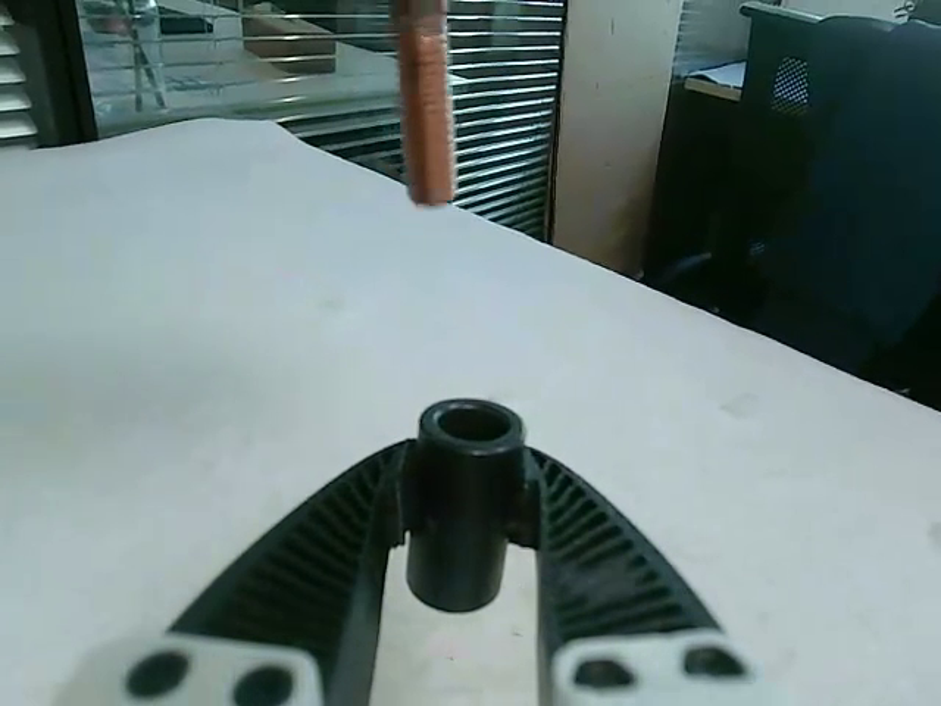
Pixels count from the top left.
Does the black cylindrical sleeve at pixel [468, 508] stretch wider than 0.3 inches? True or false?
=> True.
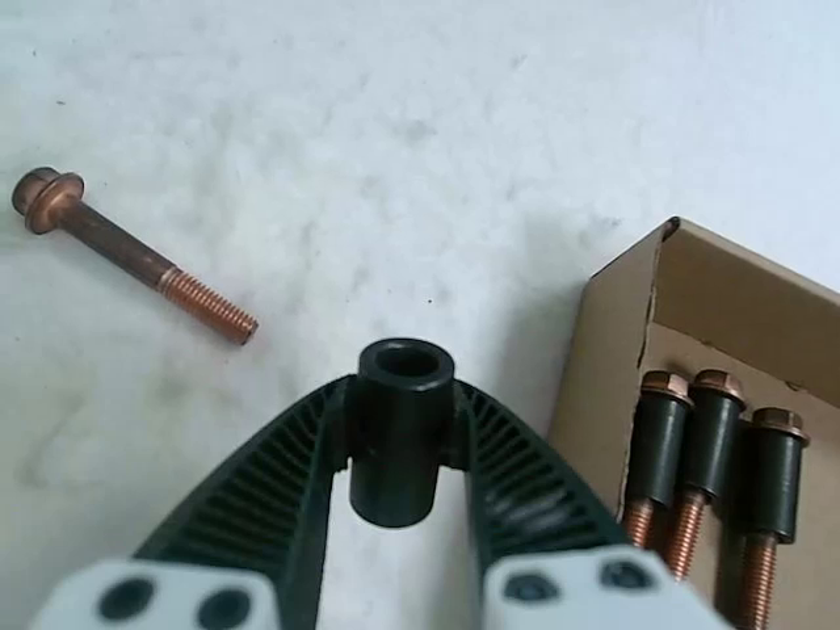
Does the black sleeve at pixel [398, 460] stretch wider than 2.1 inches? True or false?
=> False.
